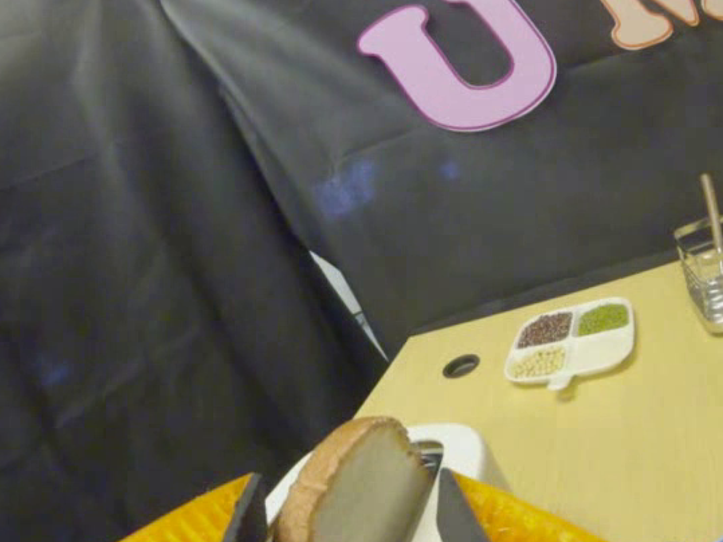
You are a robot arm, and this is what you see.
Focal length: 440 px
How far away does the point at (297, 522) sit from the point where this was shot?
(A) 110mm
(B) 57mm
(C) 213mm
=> (A) 110mm
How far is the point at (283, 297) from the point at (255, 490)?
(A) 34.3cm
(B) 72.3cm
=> (B) 72.3cm
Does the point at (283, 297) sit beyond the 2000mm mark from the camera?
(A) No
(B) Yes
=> (A) No
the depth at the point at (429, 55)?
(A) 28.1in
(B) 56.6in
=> (A) 28.1in
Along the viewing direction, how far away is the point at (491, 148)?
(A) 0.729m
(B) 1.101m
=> (A) 0.729m
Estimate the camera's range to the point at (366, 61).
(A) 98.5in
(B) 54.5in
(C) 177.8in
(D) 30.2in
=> (D) 30.2in
